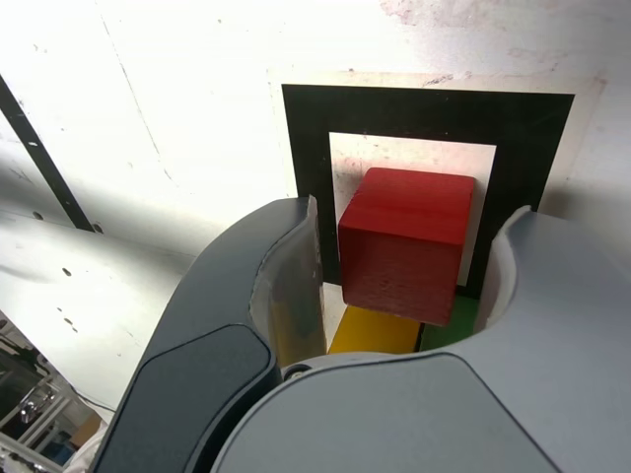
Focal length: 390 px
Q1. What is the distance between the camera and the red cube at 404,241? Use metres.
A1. Somewhere near 0.124 metres.

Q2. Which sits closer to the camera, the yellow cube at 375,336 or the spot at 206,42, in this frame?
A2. Closer: the spot at 206,42

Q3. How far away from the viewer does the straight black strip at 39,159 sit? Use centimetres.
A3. 24.4 centimetres.

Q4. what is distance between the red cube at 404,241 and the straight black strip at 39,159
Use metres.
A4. ~0.242 metres

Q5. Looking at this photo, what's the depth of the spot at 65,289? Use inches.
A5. It's 14.5 inches away.

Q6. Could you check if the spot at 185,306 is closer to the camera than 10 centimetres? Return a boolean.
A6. True

